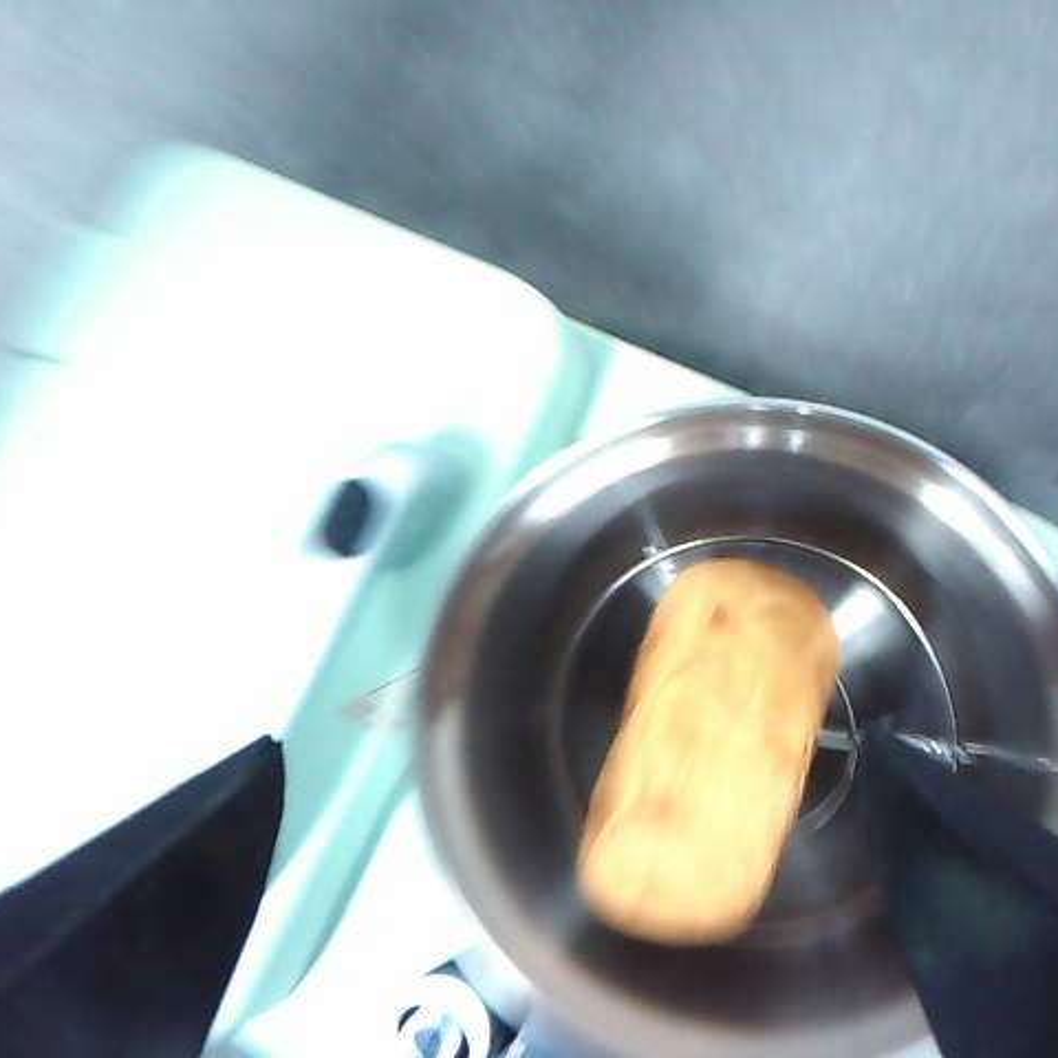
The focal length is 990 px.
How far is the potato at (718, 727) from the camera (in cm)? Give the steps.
Real span ≈ 9.2 cm
Opposite edges: (650, 941), (770, 567)
Span in pixels = √((770 − 650)² + (941 − 567)²) = 393 px
Distance = focal length × real span / span in pixels = 990 × 9.2 / 393 = 23.2 cm
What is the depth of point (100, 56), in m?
0.438
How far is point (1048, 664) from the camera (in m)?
0.207
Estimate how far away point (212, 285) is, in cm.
31.3
